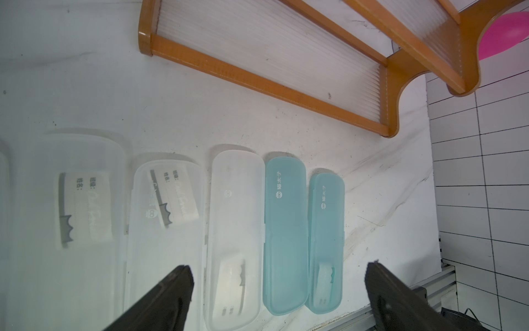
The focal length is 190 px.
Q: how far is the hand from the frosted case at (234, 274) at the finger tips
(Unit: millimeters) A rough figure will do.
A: Distance is 191 millimeters.
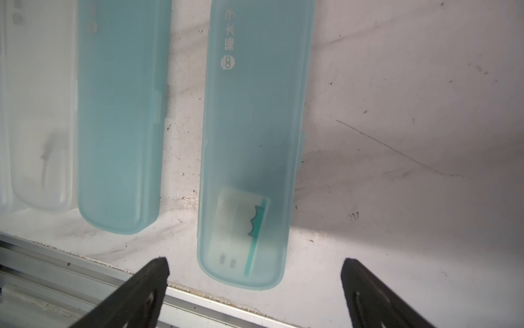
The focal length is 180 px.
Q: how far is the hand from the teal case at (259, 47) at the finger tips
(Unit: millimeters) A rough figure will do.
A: Distance is 135 millimeters.
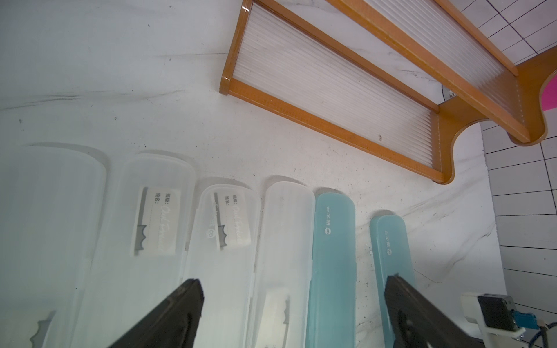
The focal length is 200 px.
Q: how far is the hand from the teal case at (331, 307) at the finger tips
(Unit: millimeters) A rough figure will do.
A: Distance is 229 millimeters.
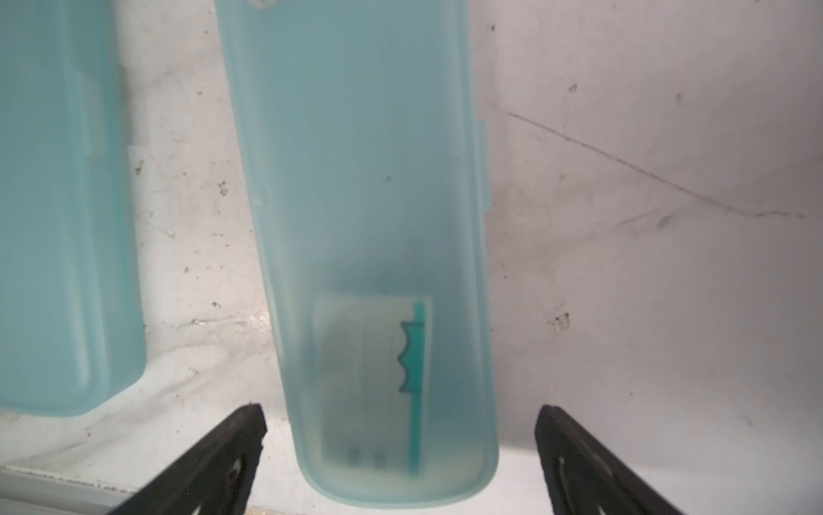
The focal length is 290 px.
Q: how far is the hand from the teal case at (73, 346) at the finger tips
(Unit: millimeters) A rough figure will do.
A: Distance is 129 millimeters.
